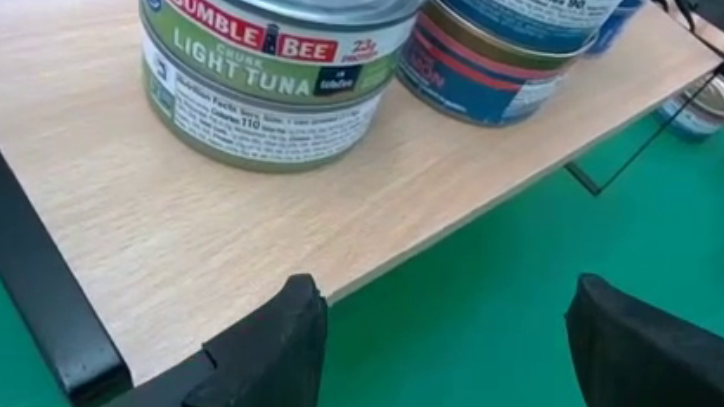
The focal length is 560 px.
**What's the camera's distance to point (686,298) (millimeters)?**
433mm

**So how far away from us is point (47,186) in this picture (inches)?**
5.4in

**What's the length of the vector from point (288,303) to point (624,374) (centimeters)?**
5.3cm

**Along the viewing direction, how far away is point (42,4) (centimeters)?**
17.1cm

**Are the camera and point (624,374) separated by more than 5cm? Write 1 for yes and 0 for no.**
1

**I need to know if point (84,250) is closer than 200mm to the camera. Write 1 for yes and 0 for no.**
1

